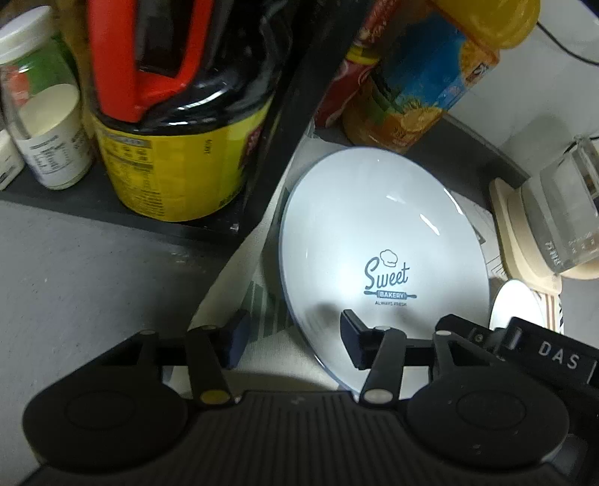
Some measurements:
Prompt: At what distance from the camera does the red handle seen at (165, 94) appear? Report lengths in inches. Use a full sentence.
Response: Relative to the camera, the red handle seen at (165, 94) sits at a depth of 3.4 in.

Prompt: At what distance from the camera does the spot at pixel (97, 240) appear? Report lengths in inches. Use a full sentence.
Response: Relative to the camera, the spot at pixel (97, 240) sits at a depth of 6.4 in.

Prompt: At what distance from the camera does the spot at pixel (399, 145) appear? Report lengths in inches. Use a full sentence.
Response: Relative to the camera, the spot at pixel (399, 145) sits at a depth of 10.0 in.

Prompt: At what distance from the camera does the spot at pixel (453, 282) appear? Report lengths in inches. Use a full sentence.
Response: Relative to the camera, the spot at pixel (453, 282) sits at a depth of 9.2 in.

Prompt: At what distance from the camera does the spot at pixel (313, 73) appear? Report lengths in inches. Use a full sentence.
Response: Relative to the camera, the spot at pixel (313, 73) sits at a depth of 2.7 in.

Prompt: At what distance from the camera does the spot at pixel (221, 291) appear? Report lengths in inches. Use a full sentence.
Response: Relative to the camera, the spot at pixel (221, 291) sits at a depth of 5.9 in.

